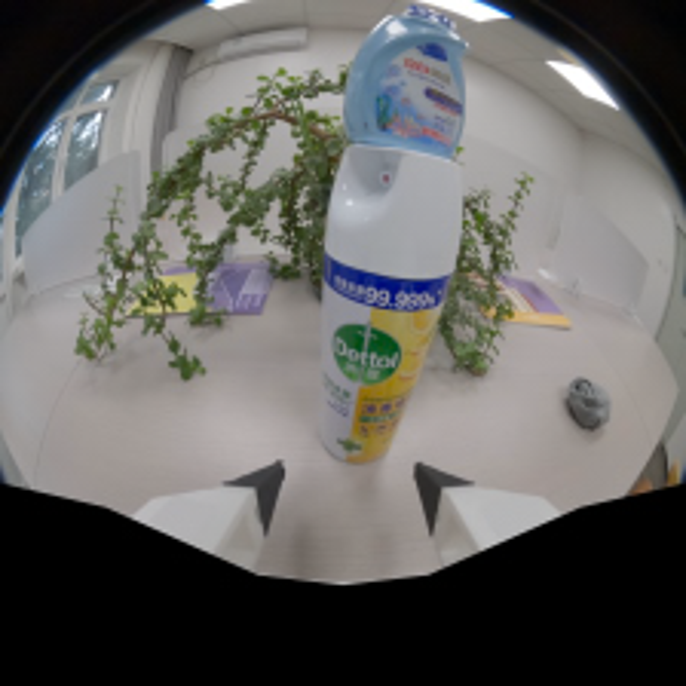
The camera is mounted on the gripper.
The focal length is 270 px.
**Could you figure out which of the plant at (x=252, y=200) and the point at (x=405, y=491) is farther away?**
The plant at (x=252, y=200).

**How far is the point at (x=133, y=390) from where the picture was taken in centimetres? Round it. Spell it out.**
Twenty-three centimetres.

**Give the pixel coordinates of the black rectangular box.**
Not in the image.

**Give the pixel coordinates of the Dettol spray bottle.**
(x=381, y=307)

